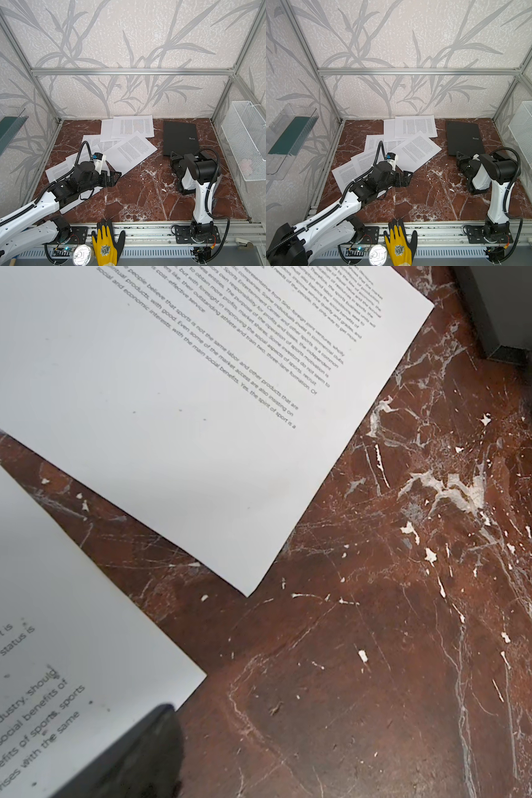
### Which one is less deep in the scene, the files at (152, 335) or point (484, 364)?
The files at (152, 335)

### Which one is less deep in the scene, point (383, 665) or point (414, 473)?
Point (383, 665)

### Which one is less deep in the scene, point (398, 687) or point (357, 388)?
Point (398, 687)

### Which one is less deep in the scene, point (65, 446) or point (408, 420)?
Point (65, 446)

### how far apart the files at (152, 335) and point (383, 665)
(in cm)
Approximately 23.2 cm

